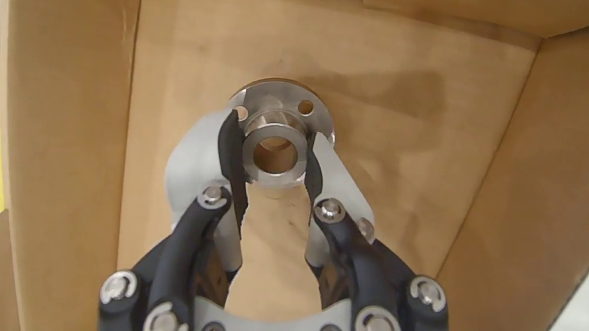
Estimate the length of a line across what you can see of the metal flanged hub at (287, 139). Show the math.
Actual span ≈ 4.9 cm
Edges: (273, 79), (298, 184)
Apparent span = √((298 - 273)² + (184 - 79)²) = 108 px
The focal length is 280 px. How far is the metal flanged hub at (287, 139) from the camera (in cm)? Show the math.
Distance = focal length × actual span / apparent span = 280 × 4.9 / 108 = 12.7 cm
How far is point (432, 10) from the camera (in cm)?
10.9
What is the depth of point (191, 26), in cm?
15.5
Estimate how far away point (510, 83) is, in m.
0.106
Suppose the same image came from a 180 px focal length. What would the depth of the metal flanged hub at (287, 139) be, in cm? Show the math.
Distance = focal length × actual span / apparent span = 180 × 4.9 / 108 = 8.2 cm
